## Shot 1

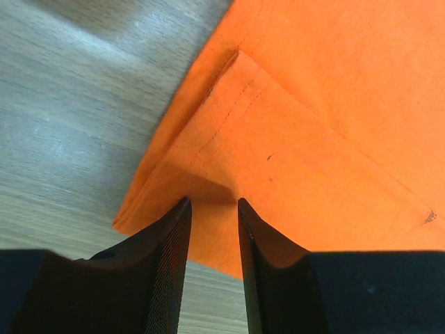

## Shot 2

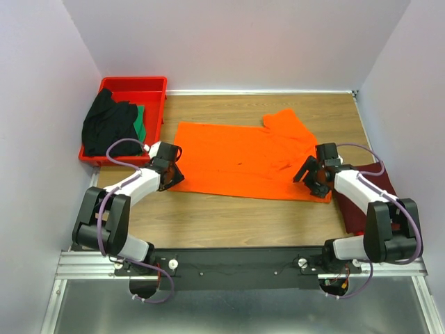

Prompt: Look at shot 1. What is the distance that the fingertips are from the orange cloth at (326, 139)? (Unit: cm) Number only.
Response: 7.6

